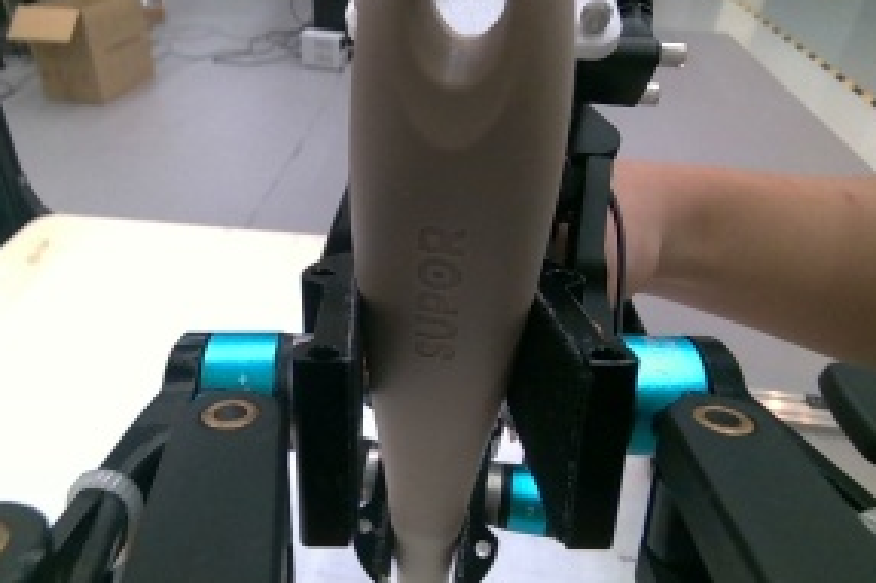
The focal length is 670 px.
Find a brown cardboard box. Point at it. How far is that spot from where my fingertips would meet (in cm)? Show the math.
Where the fingertips would meet: pixel (429, 321), depth ≈ 11.4 cm
Brown cardboard box: pixel (83, 28), depth ≈ 252.0 cm
Forward = object depth − fingertip depth = 252.0 − 11.4 = 240.6 cm
Right of the fingertips ≈ -111.5 cm
Down from the fingertips ≈ -95.9 cm
Distance = √(forward² + right² + down²) = √(240.6² + (-111.5)² + (-95.9)²) = 282.0 cm
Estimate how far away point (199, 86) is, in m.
2.89
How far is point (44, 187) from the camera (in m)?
2.10
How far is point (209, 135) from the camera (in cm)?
245.3
